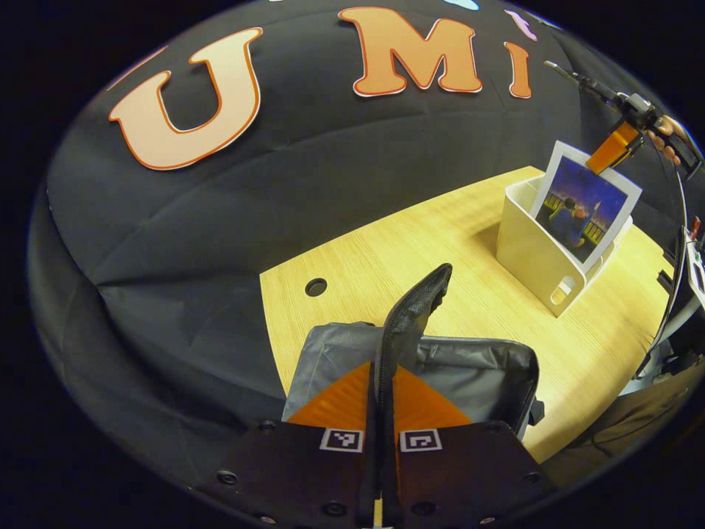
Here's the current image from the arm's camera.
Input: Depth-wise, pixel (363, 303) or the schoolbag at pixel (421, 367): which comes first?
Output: The schoolbag at pixel (421, 367) is nearer.
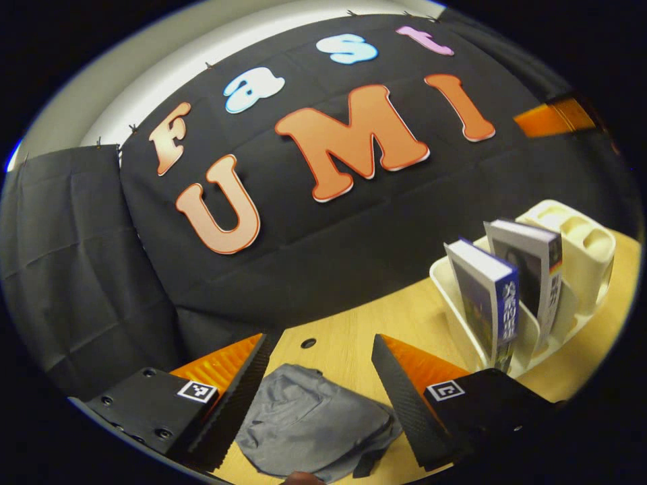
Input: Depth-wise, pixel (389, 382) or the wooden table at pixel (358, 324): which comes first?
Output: Pixel (389, 382) is nearer.
